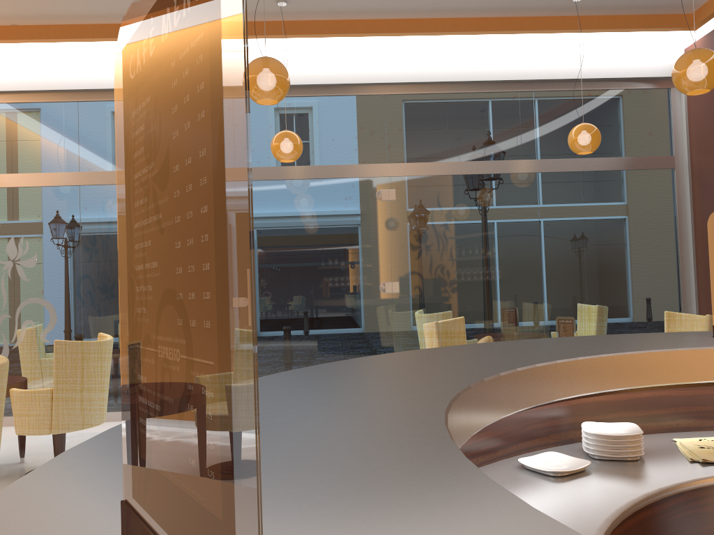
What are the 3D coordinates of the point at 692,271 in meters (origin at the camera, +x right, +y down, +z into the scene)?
(3.65, 0.04, 6.73)

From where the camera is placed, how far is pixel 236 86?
0.29 metres

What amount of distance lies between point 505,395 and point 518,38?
19.6ft

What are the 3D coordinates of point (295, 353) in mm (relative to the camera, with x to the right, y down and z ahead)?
(-657, 917, 6584)

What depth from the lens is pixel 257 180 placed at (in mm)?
6632

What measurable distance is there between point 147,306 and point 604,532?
1080 mm

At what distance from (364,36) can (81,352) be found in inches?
159

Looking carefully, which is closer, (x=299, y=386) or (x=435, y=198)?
(x=299, y=386)

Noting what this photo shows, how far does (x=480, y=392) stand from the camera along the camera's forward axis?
1.27 meters

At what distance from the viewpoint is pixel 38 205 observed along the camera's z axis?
21.4 ft

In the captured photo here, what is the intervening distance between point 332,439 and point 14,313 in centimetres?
668

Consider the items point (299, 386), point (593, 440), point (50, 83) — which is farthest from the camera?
point (50, 83)

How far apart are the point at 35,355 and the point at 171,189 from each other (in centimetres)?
697

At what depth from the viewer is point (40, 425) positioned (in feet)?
14.2

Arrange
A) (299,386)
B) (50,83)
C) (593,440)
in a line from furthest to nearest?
(50,83) → (593,440) → (299,386)

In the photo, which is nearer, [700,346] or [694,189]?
[700,346]

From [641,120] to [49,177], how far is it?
6.44 meters

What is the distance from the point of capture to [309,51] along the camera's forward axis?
662cm

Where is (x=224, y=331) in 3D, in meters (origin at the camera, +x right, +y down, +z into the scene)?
(-0.07, 0.03, 0.31)

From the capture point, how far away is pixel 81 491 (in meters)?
0.64

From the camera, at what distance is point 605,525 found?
1207 mm

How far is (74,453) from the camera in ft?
2.61
